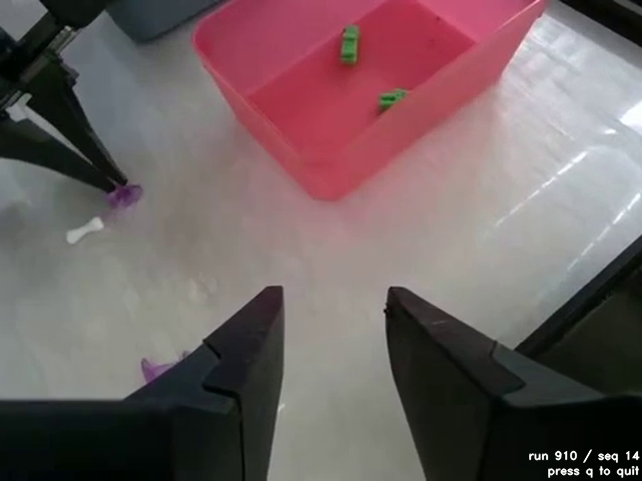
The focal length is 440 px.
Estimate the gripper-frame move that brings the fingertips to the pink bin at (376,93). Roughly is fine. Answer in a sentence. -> It's 4 cm right, 4 cm up and 22 cm forward.
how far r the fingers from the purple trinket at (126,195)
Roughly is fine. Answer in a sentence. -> I estimate 23 cm.
